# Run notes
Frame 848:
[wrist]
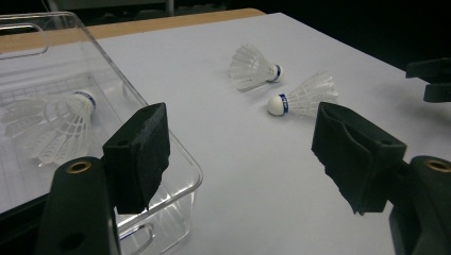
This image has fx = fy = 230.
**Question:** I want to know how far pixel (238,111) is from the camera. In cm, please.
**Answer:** About 30.2 cm

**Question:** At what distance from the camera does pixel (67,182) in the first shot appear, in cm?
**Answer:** About 6.3 cm

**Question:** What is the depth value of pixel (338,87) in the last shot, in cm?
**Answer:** About 39.2 cm

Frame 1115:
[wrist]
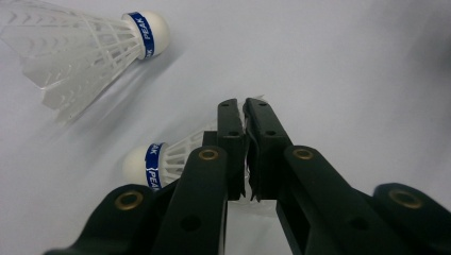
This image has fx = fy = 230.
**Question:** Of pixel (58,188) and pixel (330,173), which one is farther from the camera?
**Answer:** Pixel (58,188)

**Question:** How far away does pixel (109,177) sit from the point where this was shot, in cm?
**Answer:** About 13.2 cm

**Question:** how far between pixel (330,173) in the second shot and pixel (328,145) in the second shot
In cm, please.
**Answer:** About 10.1 cm

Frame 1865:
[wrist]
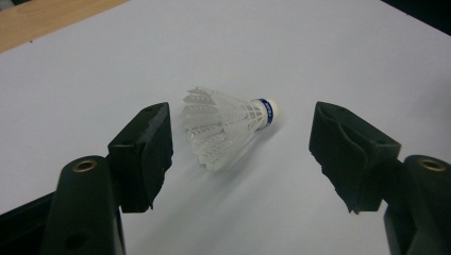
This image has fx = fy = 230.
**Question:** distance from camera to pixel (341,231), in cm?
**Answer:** About 17.7 cm

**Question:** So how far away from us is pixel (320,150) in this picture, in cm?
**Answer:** About 9.6 cm

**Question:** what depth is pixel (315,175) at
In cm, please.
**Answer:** About 19.8 cm

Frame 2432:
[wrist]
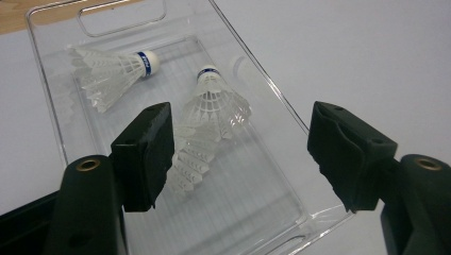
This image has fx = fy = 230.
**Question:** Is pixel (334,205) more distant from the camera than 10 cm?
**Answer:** Yes

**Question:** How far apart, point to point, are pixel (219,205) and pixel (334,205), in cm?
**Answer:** About 11.1 cm

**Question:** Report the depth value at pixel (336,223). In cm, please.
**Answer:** About 21.2 cm

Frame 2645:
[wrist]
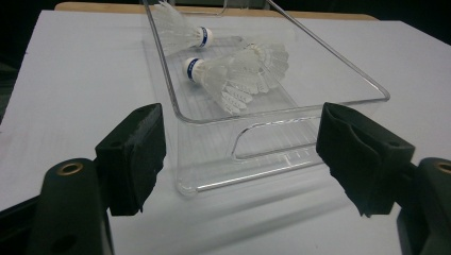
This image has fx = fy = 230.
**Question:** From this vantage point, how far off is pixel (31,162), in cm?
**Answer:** About 17.0 cm

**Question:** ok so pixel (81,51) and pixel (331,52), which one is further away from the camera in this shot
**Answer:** Pixel (81,51)

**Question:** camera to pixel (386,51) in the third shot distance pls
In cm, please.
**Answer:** About 28.8 cm

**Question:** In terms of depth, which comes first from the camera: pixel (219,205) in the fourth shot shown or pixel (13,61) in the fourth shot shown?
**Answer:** Pixel (219,205) in the fourth shot shown

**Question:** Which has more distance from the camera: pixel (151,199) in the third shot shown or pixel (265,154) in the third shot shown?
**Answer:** Pixel (265,154) in the third shot shown

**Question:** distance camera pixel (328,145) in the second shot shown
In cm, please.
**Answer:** About 15.9 cm

